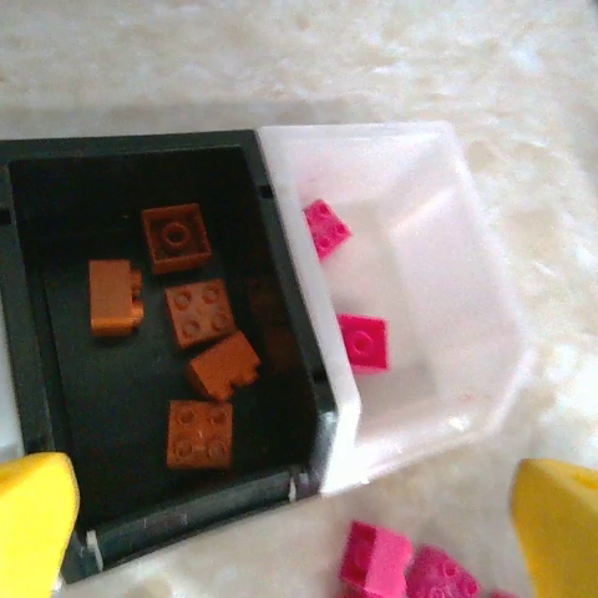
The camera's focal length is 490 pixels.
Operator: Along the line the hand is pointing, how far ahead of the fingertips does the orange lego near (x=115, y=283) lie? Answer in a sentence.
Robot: Along where the gripper points, the separation between its tips and the orange lego near (x=115, y=283) is 14.9 cm.
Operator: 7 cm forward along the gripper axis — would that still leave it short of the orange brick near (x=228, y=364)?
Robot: Yes
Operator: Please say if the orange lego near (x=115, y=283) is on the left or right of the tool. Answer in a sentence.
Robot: Relative to my fingers, the orange lego near (x=115, y=283) is on my left.
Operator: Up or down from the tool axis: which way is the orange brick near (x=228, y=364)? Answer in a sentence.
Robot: To aim directly at the orange brick near (x=228, y=364), the end effector must shift, in its own frame, down.
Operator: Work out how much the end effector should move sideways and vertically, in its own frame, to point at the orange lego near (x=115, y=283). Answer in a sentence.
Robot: In the end effector's frame, pointing the fingers straight at the orange lego near (x=115, y=283) calls for a shift of 8.6 cm to the left and 2.4 cm down.
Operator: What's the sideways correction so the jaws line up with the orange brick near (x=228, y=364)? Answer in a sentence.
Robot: The off-center distance of the orange brick near (x=228, y=364) from the gripper centerline is 3.2 cm to the left.
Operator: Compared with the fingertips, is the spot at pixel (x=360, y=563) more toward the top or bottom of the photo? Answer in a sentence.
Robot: The spot at pixel (x=360, y=563) is nearer the bottom of the photo than the fingertips.
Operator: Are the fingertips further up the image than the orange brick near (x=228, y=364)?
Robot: No.
